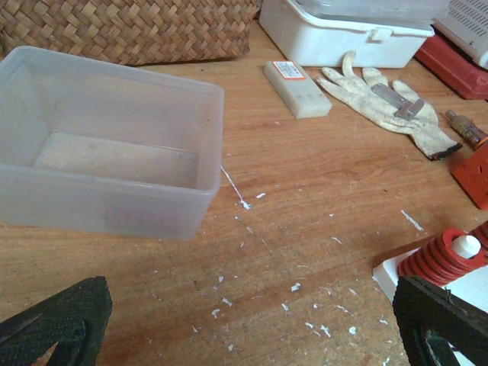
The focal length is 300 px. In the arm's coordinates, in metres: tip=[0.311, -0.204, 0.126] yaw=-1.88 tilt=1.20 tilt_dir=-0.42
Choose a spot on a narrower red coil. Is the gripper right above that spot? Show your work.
Narrower red coil: pixel (435, 262)
Spot straight below the gripper: (203, 364)
Offset right in the picture ≈ 0.144 m
Offset up in the picture ≈ 0.058 m
Picture right, in the arm's axes = (cos(yaw), sin(yaw)) = (cos(-1.88), sin(-1.88)) = (-0.304, -0.953)
Picture up, in the arm's axes = (-sin(yaw), cos(yaw)) = (0.953, -0.304)
Move = offset right × picture right + offset up × picture up = 0.144 × (-0.304, -0.953) + 0.058 × (0.953, -0.304) = (0.011, -0.155) m
Goal = tip + move = (0.311, -0.204) + (0.011, -0.155) = (0.322, -0.359) m
Length of the move = √(0.011² + (-0.155)²) = 0.155 m
Lined up (within 0.02 m)? 0.155 ≥ 0.02, so no
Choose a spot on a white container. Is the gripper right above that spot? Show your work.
White container: pixel (310, 41)
Spot straight below the gripper: (203, 364)
Offset right in the picture ≈ 0.096 m
Offset up in the picture ≈ 0.379 m
Picture right, in the arm's axes = (cos(yaw), sin(yaw)) = (cos(-1.88), sin(-1.88)) = (-0.304, -0.953)
Picture up, in the arm's axes = (-sin(yaw), cos(yaw)) = (0.953, -0.304)
Move = offset right × picture right + offset up × picture up = 0.096 × (-0.304, -0.953) + 0.379 × (0.953, -0.304) = (0.332, -0.207) m
Goal = tip + move = (0.311, -0.204) + (0.332, -0.207) = (0.643, -0.411) m
Length of the move = √(0.332² + (-0.207)²) = 0.391 m
Lined up (within 0.02 m)? 0.391 ≥ 0.02, so no
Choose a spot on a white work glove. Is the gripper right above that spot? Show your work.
White work glove: pixel (349, 89)
Spot straight below the gripper: (203, 364)
Offset right in the picture ≈ 0.168 m
Offset up in the picture ≈ 0.349 m
Picture right, in the arm's axes = (cos(yaw), sin(yaw)) = (cos(-1.88), sin(-1.88)) = (-0.304, -0.953)
Picture up, in the arm's axes = (-sin(yaw), cos(yaw)) = (0.953, -0.304)
Move = offset right × picture right + offset up × picture up = 0.168 × (-0.304, -0.953) + 0.349 × (0.953, -0.304) = (0.282, -0.266) m
Goal = tip + move = (0.311, -0.204) + (0.282, -0.266) = (0.593, -0.470) m
Length of the move = √(0.282² + (-0.266)²) = 0.388 m
Lined up (within 0.02 m)? 0.388 ≥ 0.02, so no
